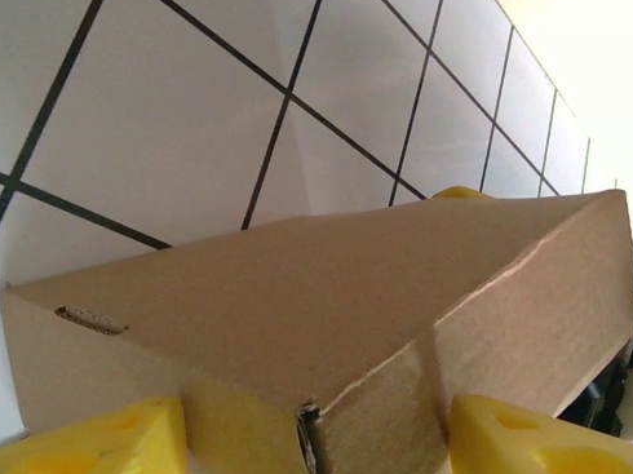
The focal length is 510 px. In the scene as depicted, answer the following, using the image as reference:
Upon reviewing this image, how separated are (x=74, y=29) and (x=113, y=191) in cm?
6.4

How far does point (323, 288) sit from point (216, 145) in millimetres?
138

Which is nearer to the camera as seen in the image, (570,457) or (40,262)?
(570,457)

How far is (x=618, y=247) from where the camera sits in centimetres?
15.6

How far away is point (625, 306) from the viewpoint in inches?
6.37

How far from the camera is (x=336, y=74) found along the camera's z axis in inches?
11.57

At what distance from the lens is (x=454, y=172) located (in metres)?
0.379

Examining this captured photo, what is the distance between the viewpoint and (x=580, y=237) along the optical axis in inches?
5.40

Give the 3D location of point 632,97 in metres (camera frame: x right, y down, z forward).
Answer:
(0.305, -0.135, 0.494)

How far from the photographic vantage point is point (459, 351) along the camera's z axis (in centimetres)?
9.7

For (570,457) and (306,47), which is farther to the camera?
(306,47)

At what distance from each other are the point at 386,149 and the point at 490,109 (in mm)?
143

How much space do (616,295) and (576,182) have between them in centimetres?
44.0

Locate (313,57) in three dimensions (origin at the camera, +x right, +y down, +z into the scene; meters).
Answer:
(-0.002, -0.099, 0.281)

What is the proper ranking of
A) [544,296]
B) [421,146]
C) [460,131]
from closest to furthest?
[544,296], [421,146], [460,131]

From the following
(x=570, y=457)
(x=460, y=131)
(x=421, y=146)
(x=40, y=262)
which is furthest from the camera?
(x=460, y=131)

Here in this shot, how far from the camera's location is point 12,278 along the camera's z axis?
178 mm

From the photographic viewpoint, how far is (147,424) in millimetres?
78

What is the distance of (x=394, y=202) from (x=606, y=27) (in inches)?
10.25

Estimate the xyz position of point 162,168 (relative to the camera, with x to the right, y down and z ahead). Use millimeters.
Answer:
(-66, -30, 218)

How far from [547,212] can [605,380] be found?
89mm

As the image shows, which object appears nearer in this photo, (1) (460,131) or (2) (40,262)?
(2) (40,262)

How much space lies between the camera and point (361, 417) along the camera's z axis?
7.8 cm
